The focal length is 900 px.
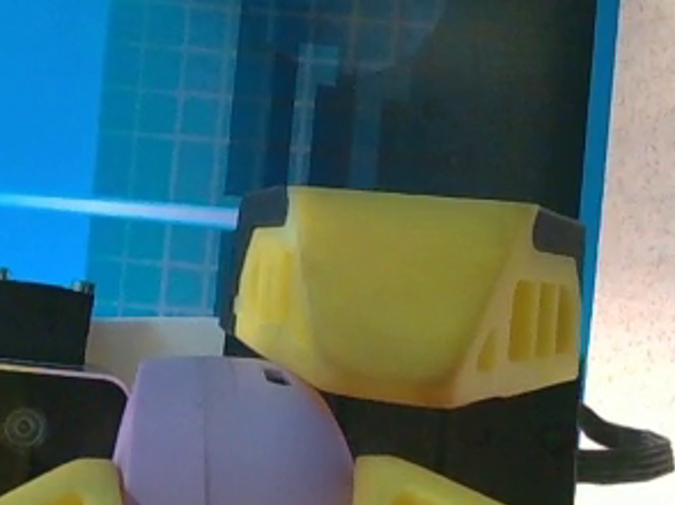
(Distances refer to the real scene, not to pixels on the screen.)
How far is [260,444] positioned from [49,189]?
2.284ft

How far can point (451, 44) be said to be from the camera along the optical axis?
0.78 metres

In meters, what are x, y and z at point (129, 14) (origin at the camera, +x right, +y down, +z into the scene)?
(-0.176, -0.202, 0.738)

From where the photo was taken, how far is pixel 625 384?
664 mm

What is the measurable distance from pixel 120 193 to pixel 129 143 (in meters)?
0.04

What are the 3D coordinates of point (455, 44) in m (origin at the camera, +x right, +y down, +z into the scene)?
(0.100, -0.179, 0.775)

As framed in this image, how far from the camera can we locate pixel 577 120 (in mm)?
796

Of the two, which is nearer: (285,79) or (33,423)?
(33,423)

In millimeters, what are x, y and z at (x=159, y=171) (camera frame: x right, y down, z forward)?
(-151, -69, 748)

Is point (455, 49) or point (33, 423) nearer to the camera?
point (33, 423)

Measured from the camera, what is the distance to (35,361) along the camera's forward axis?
0.18 m

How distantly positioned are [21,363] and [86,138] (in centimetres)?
59.7

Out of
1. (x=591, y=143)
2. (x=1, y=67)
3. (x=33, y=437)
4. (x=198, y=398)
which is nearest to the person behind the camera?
(x=198, y=398)

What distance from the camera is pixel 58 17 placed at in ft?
2.40

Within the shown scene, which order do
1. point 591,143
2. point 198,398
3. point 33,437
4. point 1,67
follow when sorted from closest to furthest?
point 198,398, point 33,437, point 1,67, point 591,143

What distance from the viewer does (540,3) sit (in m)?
0.78

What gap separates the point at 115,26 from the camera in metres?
0.74

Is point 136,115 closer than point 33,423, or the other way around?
point 33,423

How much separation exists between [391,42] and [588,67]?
0.571ft

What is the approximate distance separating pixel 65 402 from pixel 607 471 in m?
0.13

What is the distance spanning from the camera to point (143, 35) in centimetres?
74.0

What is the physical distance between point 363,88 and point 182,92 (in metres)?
0.15

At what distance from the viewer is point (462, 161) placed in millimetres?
782
